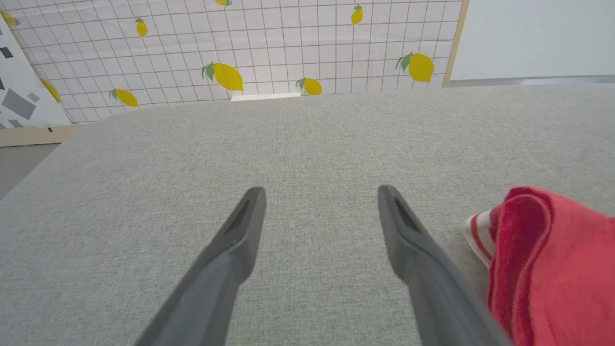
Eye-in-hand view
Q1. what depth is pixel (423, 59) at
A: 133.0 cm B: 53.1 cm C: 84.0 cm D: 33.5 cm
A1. C

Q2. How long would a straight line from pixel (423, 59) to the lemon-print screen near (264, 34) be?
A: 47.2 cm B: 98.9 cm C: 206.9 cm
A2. A

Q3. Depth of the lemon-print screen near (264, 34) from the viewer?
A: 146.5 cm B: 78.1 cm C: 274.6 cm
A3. B

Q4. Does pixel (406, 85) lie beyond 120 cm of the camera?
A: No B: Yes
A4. A

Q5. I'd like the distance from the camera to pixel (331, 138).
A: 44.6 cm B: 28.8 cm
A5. B

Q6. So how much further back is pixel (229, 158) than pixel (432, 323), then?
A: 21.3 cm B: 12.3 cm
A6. A

